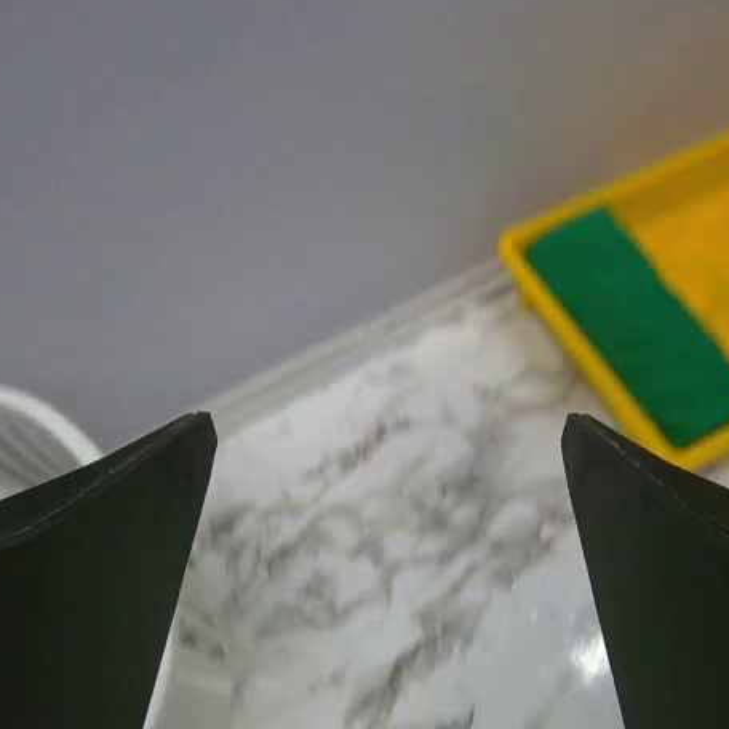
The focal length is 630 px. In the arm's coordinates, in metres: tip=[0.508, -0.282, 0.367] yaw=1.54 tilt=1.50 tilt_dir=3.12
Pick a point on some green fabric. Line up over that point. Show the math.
Green fabric: pixel (598, 274)
Where the gripper would land: (461, 668)
Gap right in the image ≈ 0.128 m
Gap up in the image ≈ 0.277 m
Image right, in the arm's axes = (cos(yaw), sin(yaw)) = (cos(1.54), sin(1.54)) = (0.031, 1.000)
Image up, in the arm's axes = (-sin(yaw), cos(yaw)) = (-1.000, 0.031)
Move = gap right × image right + gap up × image up = 0.128 × (0.031, 1.000) + 0.277 × (-1.000, 0.031) = (-0.273, 0.137) m
New position = tip + move = (0.508, -0.282) + (-0.273, 0.137) = (0.235, -0.145) m
Length of the move = √((-0.273)² + 0.137²) = 0.305 m
Already lined up (within 0.02 m)? 0.305 ≥ 0.02, so no
